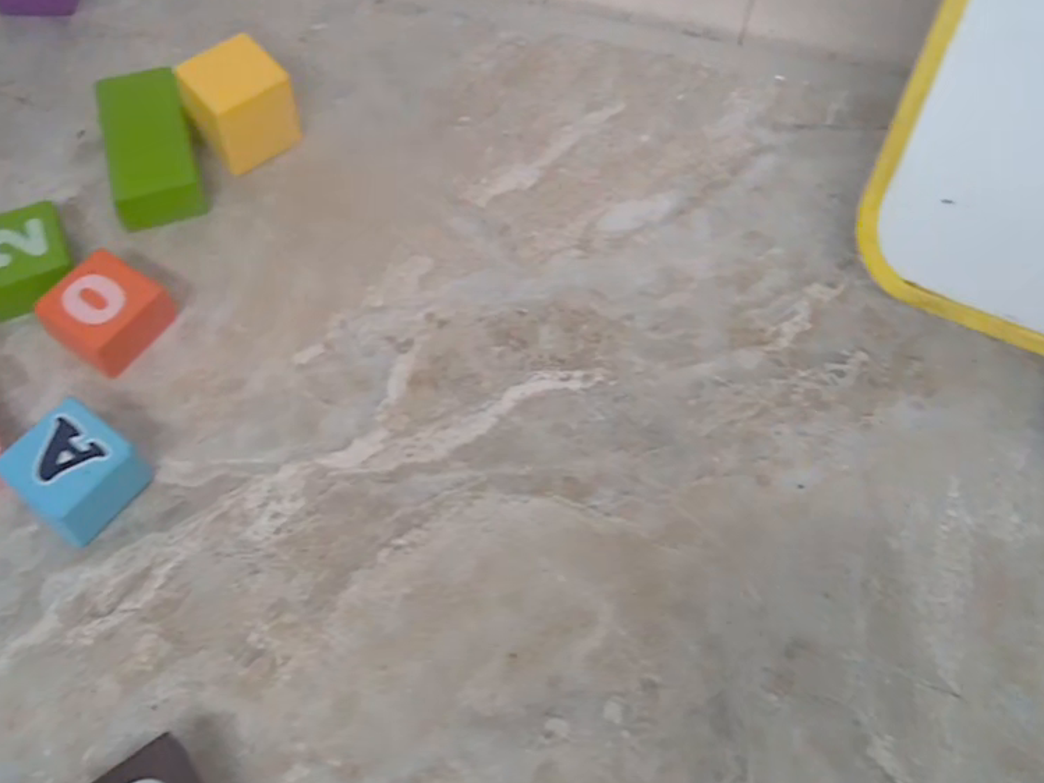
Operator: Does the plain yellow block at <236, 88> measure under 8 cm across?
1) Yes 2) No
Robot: 1
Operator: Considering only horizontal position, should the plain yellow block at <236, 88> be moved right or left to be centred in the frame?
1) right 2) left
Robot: 1
